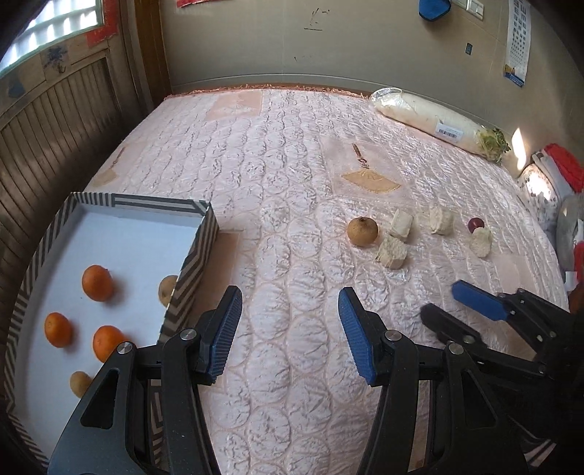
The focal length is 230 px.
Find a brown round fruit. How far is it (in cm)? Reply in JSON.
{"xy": [362, 231], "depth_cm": 18.5}
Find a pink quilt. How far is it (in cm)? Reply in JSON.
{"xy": [292, 164], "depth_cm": 26.3}
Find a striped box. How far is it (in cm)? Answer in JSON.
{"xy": [193, 252], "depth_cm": 15.2}
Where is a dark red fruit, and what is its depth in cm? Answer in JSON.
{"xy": [475, 224], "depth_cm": 20.7}
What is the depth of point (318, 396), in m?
0.126
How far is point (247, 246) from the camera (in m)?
0.194
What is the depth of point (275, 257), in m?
0.189
